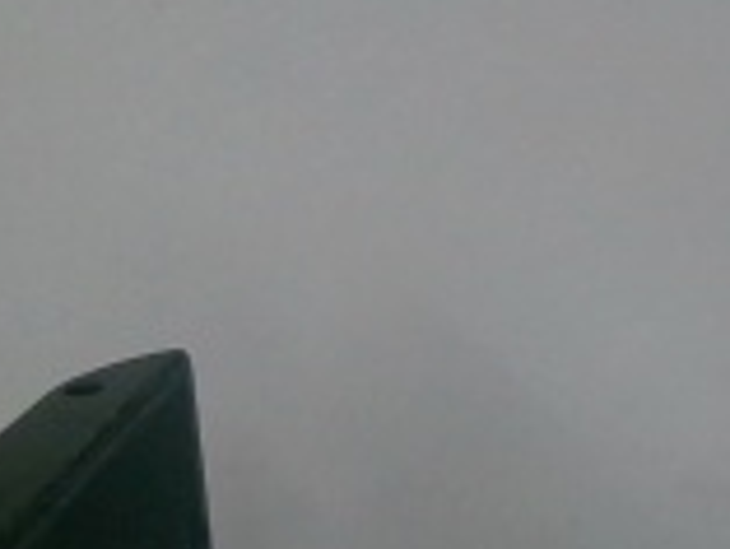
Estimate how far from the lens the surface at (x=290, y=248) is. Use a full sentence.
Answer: Measured from the camera, the surface at (x=290, y=248) is 159 millimeters away.
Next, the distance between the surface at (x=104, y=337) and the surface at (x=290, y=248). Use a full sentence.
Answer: distance from the surface at (x=104, y=337) to the surface at (x=290, y=248) is roughly 30 millimeters
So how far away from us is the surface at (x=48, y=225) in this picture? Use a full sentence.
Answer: The distance between the lens and the surface at (x=48, y=225) is 160 millimeters.
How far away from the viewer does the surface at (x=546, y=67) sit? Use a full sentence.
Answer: The z-distance from the camera to the surface at (x=546, y=67) is 188 millimeters.
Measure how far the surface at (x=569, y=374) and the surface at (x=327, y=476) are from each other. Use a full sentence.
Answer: The vector from the surface at (x=569, y=374) to the surface at (x=327, y=476) has a length of 38 millimeters.
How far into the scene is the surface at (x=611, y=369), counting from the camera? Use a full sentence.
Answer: The camera sees the surface at (x=611, y=369) at a depth of 147 millimeters.
